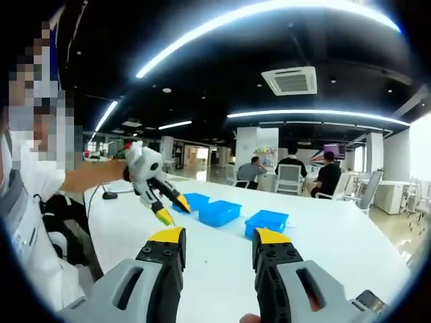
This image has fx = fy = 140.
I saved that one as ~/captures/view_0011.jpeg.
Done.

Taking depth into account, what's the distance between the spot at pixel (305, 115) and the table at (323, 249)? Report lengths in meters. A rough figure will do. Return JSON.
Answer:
{"value_m": 4.7}
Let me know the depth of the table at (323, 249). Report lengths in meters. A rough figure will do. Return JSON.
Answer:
{"value_m": 0.3}
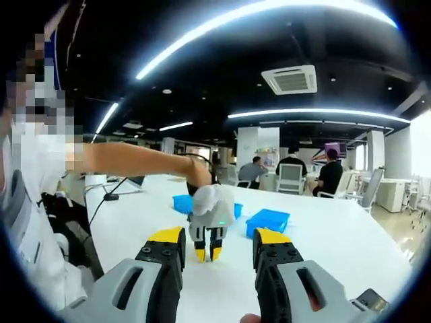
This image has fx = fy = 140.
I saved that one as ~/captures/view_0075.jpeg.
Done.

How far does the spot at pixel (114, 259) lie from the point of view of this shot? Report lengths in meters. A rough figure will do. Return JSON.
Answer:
{"value_m": 0.2}
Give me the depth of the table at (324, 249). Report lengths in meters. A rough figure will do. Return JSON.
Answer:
{"value_m": 0.3}
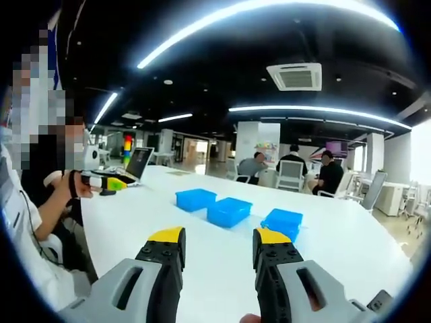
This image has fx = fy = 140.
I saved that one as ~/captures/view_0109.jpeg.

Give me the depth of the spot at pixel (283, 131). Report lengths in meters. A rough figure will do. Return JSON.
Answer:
{"value_m": 4.7}
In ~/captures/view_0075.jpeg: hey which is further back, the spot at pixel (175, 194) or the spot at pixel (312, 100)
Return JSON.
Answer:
{"value": "spot at pixel (312, 100)"}
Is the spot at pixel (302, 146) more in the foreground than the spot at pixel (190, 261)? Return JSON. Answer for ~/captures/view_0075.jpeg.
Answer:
{"value": false}
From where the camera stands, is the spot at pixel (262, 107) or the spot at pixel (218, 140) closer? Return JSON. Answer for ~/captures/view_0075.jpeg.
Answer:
{"value": "spot at pixel (262, 107)"}
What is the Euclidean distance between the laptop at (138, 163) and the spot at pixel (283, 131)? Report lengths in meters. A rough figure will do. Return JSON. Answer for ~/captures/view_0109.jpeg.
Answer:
{"value_m": 5.0}
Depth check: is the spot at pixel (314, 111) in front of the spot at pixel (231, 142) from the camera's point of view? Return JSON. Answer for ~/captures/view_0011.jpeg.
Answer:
{"value": true}
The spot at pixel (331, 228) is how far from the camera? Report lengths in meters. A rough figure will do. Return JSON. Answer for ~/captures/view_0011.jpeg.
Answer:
{"value_m": 0.4}
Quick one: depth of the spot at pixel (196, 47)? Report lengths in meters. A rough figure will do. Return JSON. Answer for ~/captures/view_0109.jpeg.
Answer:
{"value_m": 1.8}
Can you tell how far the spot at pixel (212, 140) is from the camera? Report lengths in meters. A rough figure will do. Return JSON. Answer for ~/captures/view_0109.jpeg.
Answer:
{"value_m": 4.7}
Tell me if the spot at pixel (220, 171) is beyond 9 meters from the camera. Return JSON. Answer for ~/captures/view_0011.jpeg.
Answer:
{"value": false}
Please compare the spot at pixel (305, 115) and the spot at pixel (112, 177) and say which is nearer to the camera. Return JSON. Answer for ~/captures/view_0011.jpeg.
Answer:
{"value": "spot at pixel (112, 177)"}
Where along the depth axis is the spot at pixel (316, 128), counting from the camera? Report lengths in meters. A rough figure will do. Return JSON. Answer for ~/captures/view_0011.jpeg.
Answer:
{"value_m": 4.4}
